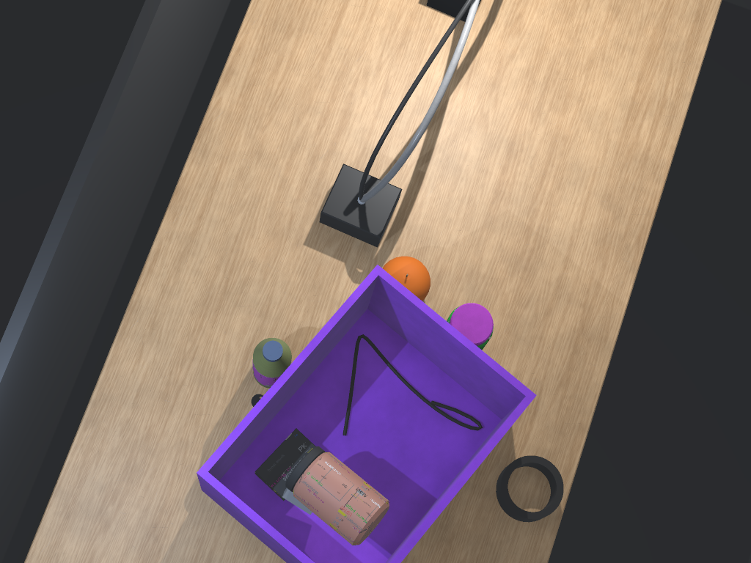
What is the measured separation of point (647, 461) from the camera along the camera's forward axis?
10.544ft

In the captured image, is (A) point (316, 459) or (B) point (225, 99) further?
(B) point (225, 99)

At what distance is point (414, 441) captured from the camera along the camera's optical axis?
93.25 inches

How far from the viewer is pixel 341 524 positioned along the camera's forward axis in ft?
7.165

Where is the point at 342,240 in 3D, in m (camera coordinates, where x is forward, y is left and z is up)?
(2.444, 0.053, 0.067)

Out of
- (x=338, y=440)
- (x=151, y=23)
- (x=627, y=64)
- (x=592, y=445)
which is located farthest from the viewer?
(x=592, y=445)

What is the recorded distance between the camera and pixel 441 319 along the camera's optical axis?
2.197 m

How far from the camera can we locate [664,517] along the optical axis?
10.456ft

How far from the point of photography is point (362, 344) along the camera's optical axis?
7.875 feet

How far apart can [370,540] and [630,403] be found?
1081 mm

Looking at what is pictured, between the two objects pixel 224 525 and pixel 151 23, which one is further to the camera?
pixel 224 525

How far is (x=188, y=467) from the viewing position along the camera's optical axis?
91.88 inches

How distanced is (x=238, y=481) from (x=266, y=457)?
2.24 inches

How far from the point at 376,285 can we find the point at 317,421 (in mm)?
255

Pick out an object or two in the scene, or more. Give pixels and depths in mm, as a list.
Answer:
- bottle (270, 361): 2235 mm
- jar (337, 495): 2182 mm

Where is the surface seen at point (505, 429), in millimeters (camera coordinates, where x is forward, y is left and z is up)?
(2164, -187, -213)

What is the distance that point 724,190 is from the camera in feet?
11.089

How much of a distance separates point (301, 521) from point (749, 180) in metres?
1.553
